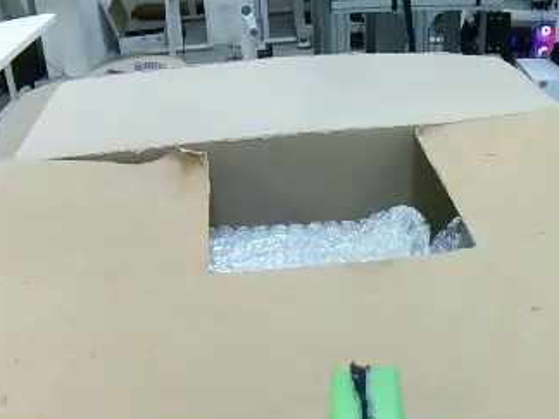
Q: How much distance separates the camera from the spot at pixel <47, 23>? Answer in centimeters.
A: 121.4 centimeters
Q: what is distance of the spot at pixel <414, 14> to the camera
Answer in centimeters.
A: 197.8 centimeters
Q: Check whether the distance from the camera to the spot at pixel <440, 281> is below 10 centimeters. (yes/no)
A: no
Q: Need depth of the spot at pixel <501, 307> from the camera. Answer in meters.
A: 0.199 meters
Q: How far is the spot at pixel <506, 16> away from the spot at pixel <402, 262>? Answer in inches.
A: 82.1 inches
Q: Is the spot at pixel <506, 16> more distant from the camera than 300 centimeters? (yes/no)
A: no
